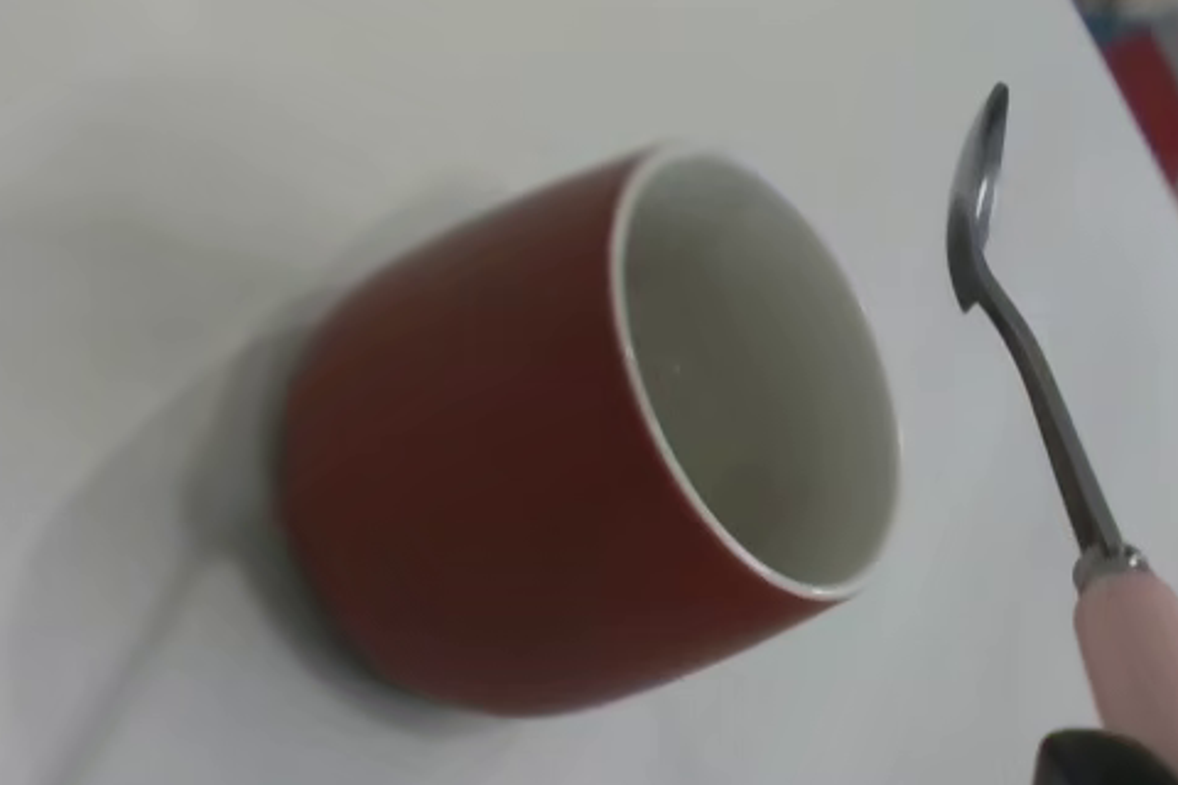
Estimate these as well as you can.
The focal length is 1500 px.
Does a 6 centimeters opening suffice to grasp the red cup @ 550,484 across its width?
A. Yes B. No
B.
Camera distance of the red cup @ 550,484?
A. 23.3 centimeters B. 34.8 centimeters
A.
